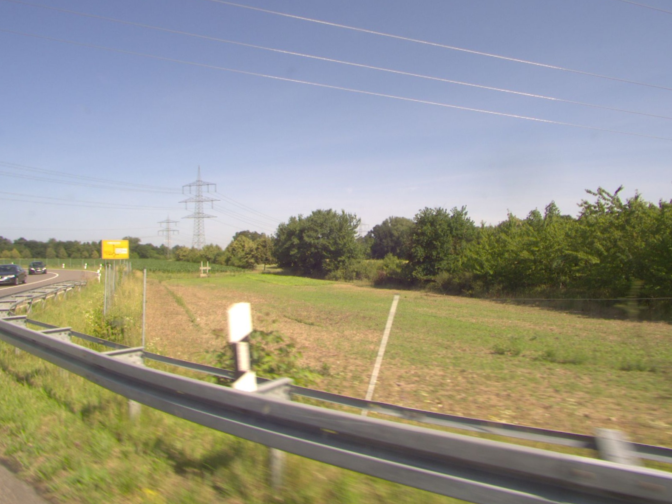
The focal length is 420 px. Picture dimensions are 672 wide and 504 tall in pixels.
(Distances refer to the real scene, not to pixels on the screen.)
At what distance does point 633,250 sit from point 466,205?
61.1 feet

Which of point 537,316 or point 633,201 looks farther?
point 633,201

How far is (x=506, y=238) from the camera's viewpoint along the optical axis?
28.7m

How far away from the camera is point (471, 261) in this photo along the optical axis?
3070 cm

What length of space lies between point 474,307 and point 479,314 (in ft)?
11.4

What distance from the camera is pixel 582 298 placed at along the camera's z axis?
21.9 meters

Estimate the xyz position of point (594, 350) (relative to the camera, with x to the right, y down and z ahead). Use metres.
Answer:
(6.97, 2.55, 11.35)

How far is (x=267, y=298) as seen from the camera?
29703 millimetres

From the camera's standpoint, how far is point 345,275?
51.3 meters

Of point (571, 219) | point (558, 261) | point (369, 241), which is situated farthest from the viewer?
point (369, 241)

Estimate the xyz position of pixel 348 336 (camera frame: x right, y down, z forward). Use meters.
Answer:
(0.41, 2.60, 13.27)

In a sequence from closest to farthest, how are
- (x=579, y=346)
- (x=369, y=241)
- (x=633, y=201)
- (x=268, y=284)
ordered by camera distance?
(x=579, y=346)
(x=633, y=201)
(x=268, y=284)
(x=369, y=241)

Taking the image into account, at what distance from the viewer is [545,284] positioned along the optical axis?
29603 mm

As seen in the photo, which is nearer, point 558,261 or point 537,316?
point 537,316

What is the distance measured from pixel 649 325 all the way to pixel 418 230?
2188 centimetres

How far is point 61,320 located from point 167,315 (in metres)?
7.01

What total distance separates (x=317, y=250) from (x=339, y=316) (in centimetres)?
3755

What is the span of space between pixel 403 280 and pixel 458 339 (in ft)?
93.3

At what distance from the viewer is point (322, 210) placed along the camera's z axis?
202ft

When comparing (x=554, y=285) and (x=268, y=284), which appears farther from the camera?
(x=268, y=284)

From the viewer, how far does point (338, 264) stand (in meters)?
53.5

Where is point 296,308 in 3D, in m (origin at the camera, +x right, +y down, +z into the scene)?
(-2.17, 2.93, 22.52)

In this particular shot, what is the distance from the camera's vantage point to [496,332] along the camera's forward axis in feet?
44.3
